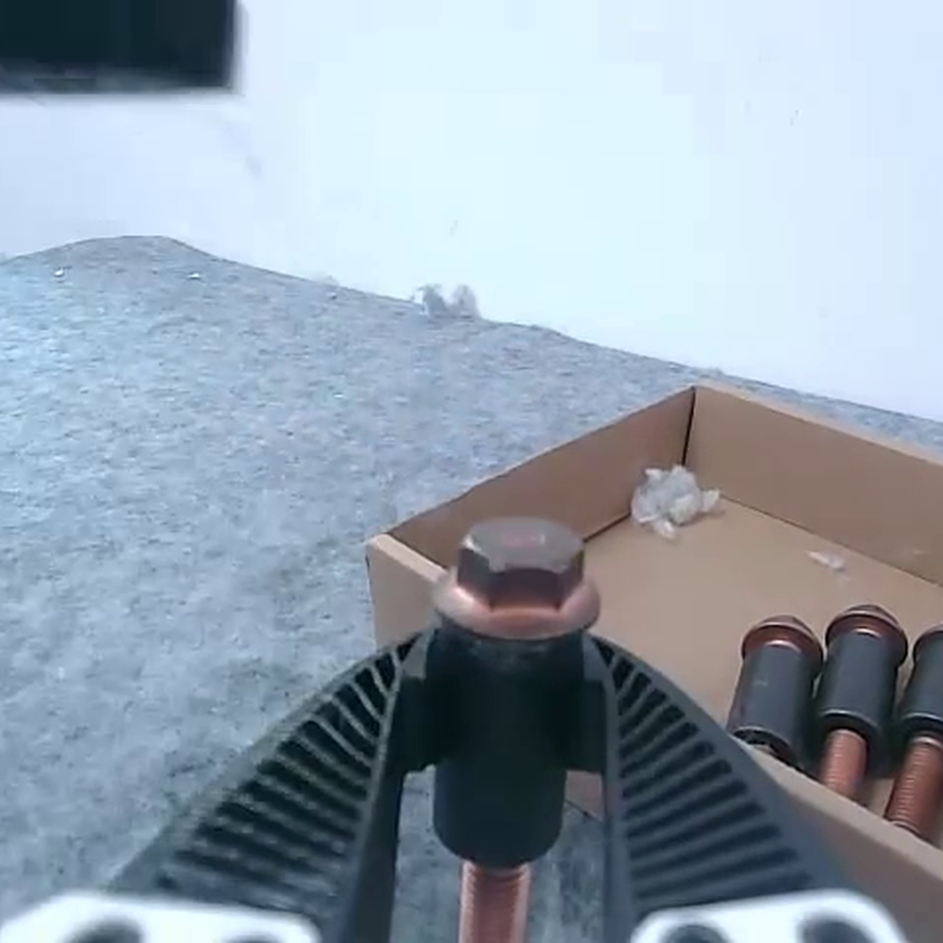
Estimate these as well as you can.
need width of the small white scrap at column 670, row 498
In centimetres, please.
Around 2.3 cm.

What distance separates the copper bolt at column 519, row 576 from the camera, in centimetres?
Around 11.1 cm.

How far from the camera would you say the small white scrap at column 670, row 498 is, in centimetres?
Around 31.7 cm.

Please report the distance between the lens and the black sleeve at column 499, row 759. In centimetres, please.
Around 11.6 cm.

